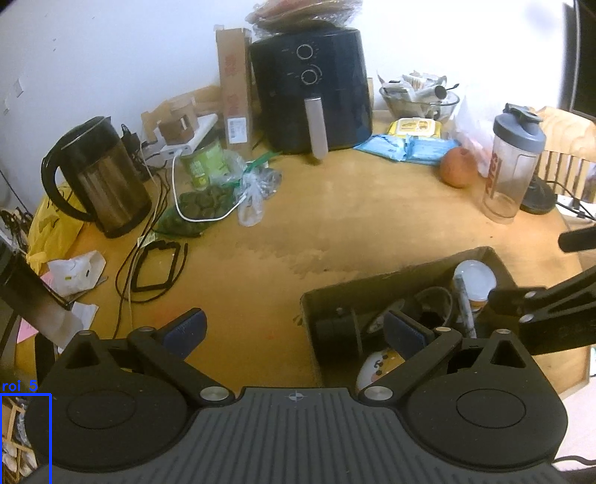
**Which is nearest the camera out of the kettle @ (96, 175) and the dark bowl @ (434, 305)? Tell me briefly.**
the dark bowl

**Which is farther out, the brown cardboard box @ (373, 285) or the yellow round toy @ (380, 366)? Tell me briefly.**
the brown cardboard box

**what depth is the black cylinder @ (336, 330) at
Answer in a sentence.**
Its depth is about 26.1 cm.

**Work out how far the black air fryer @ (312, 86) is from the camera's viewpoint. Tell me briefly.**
Depth: 49.4 cm.

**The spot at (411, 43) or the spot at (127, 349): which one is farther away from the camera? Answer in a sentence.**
That would be the spot at (411, 43).

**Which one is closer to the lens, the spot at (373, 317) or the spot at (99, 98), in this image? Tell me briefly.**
Looks like the spot at (373, 317).

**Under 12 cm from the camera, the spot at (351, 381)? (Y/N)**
N

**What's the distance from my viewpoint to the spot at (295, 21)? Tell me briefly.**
Close to 39.7 cm.

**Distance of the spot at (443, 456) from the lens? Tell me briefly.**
Around 3.7 cm.

